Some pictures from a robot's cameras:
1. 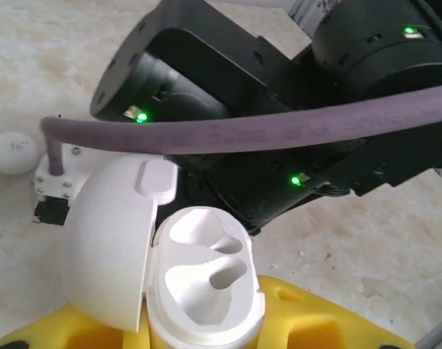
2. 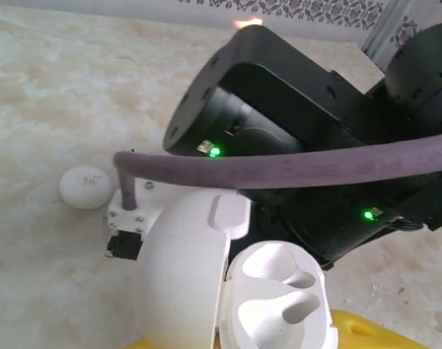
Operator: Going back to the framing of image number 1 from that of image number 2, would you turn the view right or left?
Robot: Right
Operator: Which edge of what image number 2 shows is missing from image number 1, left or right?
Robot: Left
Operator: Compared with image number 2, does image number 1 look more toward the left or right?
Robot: Right
